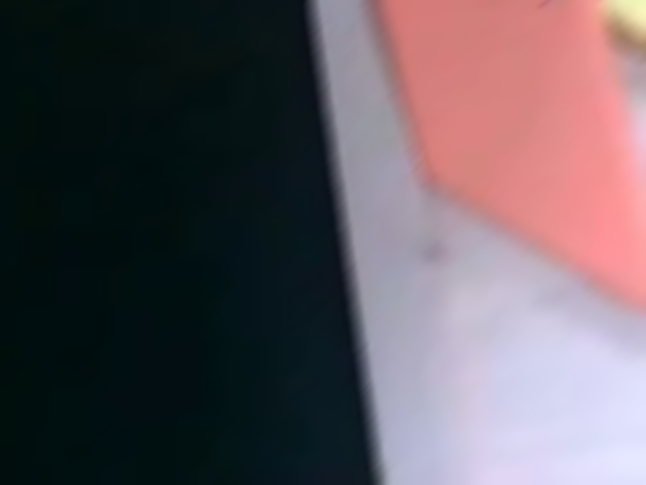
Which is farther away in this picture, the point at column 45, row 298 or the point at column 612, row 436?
the point at column 45, row 298
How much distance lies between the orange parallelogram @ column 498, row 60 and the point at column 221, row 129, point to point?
38 millimetres
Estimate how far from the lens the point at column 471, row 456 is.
136 millimetres
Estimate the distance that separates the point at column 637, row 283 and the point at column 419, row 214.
28 millimetres
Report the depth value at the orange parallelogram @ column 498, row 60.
139 millimetres
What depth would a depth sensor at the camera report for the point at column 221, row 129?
151 millimetres
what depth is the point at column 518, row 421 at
135 millimetres
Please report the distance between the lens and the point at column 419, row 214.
140 millimetres
